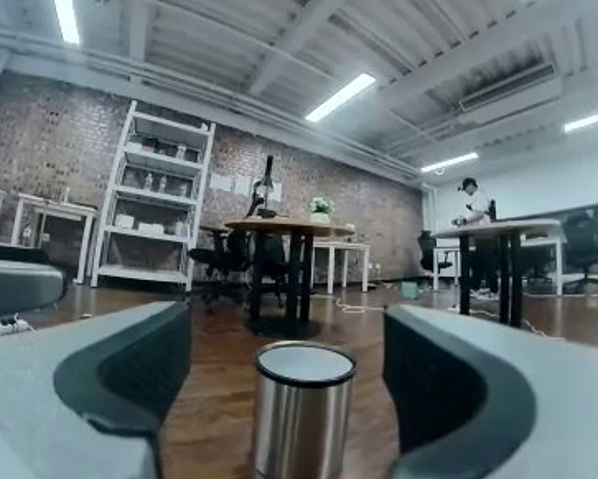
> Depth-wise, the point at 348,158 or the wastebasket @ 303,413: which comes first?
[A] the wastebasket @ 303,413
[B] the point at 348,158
A
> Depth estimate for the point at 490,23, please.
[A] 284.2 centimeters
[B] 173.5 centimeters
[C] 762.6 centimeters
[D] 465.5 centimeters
B
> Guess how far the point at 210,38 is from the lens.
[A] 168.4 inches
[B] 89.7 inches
B
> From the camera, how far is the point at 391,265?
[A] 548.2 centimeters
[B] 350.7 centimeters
A
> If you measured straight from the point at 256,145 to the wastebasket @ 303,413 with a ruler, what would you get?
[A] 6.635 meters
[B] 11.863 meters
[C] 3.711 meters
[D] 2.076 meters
C
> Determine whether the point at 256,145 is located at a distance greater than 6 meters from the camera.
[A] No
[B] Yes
A
